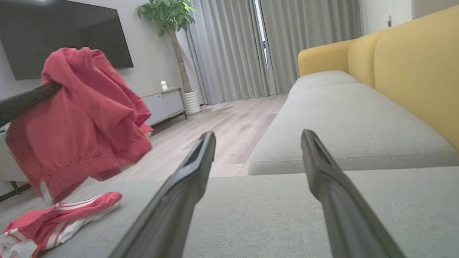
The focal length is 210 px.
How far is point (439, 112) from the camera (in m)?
0.620
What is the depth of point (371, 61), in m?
1.436
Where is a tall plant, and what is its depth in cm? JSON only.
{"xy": [166, 10], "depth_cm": 297.0}
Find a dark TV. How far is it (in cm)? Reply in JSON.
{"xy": [44, 24], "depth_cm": 176.9}
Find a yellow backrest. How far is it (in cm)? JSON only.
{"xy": [453, 56], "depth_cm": 53.6}
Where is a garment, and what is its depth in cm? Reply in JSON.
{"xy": [76, 138], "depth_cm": 21.6}
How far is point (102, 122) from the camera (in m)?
0.228
